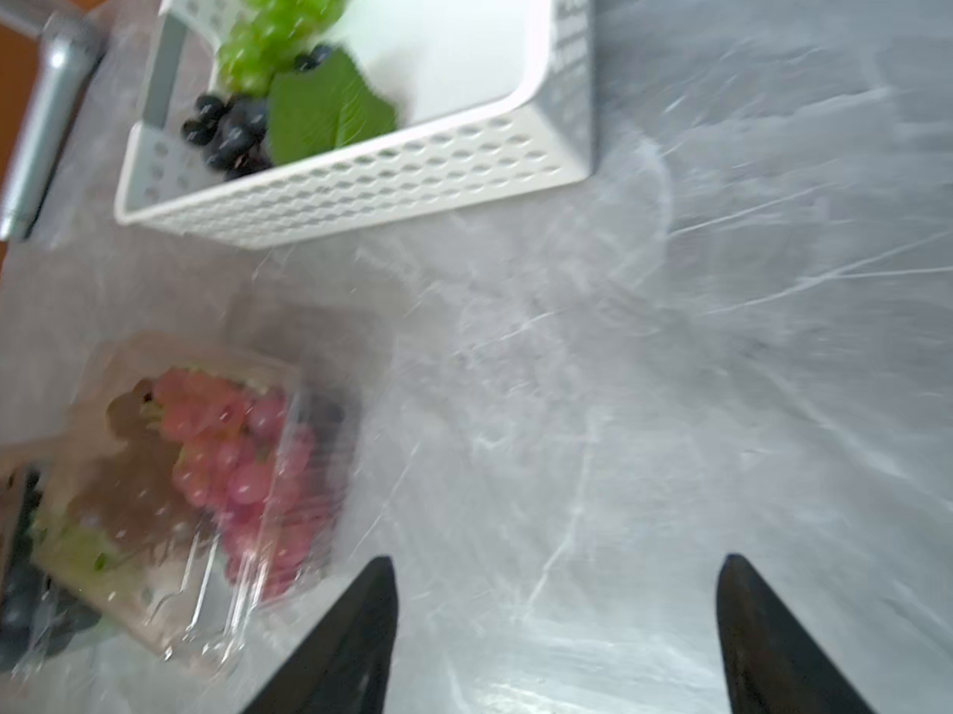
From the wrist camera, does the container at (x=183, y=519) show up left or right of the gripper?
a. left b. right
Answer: a
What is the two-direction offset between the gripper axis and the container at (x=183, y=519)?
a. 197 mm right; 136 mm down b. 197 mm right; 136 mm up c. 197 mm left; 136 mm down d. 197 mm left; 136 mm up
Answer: c
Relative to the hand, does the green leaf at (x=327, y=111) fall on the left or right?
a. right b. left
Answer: b
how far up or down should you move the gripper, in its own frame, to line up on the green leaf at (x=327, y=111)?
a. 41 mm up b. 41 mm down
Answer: a
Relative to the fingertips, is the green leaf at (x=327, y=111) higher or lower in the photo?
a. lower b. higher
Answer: b
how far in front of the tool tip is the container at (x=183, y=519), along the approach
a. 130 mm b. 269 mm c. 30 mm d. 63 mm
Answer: a
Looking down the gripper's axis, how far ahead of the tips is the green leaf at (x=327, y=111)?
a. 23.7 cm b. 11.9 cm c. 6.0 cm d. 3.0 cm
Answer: a
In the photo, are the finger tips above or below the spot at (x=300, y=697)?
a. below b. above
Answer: b
